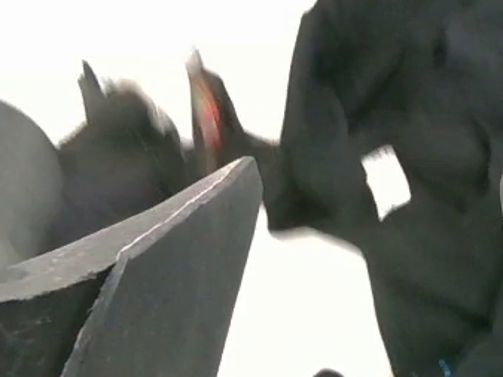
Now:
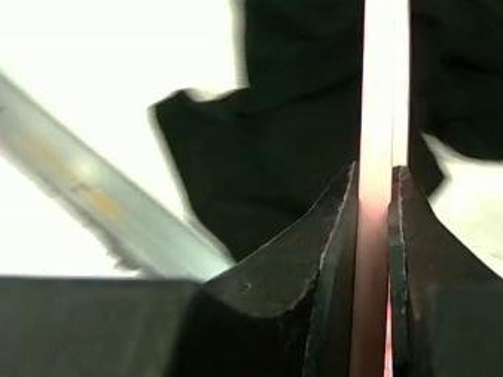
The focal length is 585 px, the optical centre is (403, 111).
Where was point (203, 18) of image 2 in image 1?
[333, 288]
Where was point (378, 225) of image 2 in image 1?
moved
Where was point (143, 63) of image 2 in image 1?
[279, 343]
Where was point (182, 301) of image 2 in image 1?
on the gripper
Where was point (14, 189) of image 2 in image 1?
out of view
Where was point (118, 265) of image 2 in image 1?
out of view
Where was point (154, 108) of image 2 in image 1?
out of view
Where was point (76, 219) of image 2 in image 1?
out of view
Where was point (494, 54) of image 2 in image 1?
out of view
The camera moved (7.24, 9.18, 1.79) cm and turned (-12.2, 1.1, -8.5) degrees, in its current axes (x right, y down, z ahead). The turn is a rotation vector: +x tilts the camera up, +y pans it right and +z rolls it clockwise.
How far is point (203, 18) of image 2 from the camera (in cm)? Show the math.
Match in image 1: (333, 288)
Lens distortion: small
Without the rotation = (333, 288) rotated by (12.2, -1.1, 8.5) degrees = (309, 147)
Shift in y = 147 − 18 = 129 px
Pixels from centre = 147 − 111 = 36 px
Depth = (focal length × move down − pixels from centre × move ahead) / shift = (585 × 9.18 − 36 × 1.79) / 129 = (5370.3 − 64.44) / 129 = 5305.86 / 129 = 41.1 cm
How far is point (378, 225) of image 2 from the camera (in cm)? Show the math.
Match in image 1: it moved, so can't triangulate
Depth by eye ≈ 10.0 cm
